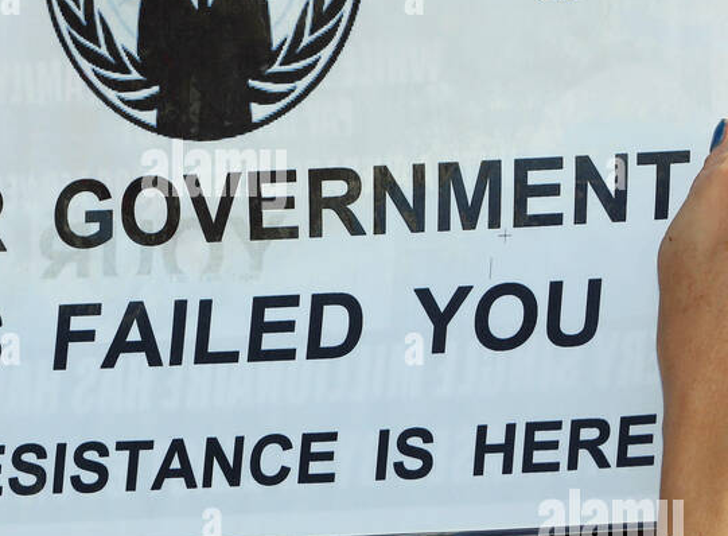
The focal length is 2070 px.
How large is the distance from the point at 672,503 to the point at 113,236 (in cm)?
71

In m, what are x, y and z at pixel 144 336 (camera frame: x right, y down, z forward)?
(-0.24, 0.07, 2.26)

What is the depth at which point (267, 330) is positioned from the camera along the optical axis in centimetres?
226

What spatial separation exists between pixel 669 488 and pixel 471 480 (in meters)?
0.34

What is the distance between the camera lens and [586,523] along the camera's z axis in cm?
222

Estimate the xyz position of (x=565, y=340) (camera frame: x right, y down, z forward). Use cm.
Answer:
(22, 8, 224)

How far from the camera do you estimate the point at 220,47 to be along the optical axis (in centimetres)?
227

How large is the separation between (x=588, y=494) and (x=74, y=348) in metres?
0.58

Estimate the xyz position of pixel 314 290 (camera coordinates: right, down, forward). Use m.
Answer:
(-0.05, 0.02, 2.26)

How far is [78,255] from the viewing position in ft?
7.47

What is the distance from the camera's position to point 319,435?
2.25m

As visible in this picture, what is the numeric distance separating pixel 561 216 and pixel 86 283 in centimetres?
52

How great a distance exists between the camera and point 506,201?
2255 millimetres

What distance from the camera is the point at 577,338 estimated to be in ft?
7.34

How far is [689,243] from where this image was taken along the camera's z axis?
205 centimetres

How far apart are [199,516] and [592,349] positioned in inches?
18.0

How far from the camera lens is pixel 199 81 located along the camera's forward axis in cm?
227

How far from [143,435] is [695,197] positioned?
0.64m
